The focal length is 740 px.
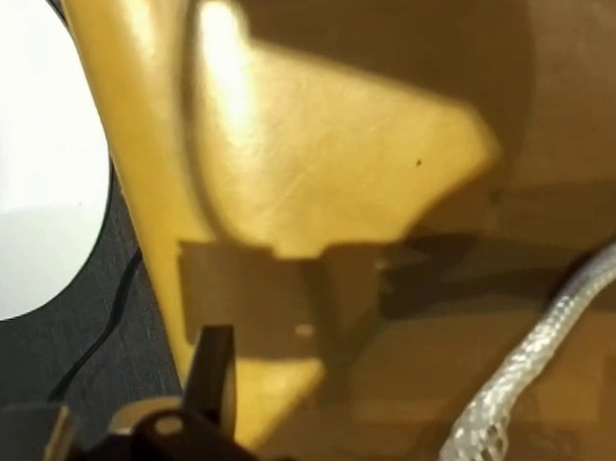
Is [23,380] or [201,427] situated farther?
[23,380]

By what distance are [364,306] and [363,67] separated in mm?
61

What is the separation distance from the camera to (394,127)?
0.596 ft

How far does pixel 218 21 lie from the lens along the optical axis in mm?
183

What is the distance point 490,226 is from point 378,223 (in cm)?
2.8

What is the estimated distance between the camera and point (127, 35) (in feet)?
0.617

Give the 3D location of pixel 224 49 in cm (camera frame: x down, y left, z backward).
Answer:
(-4.4, 2.1, -18.5)

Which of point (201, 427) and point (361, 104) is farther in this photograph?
point (361, 104)

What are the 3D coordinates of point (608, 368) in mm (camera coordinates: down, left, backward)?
(35, -75, -184)

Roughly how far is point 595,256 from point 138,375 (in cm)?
102.8

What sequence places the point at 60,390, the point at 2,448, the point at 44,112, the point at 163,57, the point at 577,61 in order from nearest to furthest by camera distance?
the point at 2,448, the point at 577,61, the point at 163,57, the point at 44,112, the point at 60,390

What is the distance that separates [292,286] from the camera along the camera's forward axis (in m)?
0.199

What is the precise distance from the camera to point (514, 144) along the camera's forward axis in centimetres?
17.6

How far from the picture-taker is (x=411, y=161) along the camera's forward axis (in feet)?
0.601

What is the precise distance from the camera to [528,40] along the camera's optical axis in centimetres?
16.8

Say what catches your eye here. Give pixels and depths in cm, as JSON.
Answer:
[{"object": "tan leather seat", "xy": [314, 166], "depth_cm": 18.9}]

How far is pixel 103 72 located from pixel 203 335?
0.083 m

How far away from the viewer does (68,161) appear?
104.3 cm
